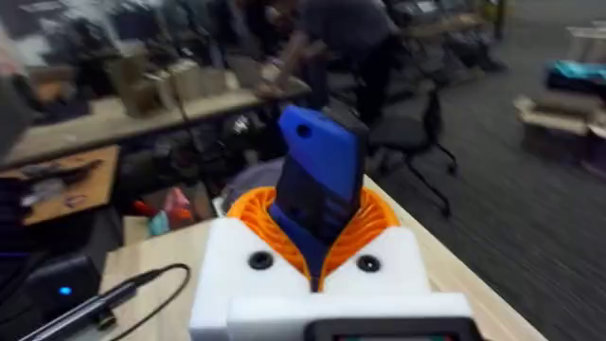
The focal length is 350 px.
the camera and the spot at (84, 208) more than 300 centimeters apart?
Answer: No
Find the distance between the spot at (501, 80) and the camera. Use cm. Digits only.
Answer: 430
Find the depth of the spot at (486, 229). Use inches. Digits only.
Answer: 83
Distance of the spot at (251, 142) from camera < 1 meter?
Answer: No
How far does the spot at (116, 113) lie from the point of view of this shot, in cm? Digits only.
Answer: 221
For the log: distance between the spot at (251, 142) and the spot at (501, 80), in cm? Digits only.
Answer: 342
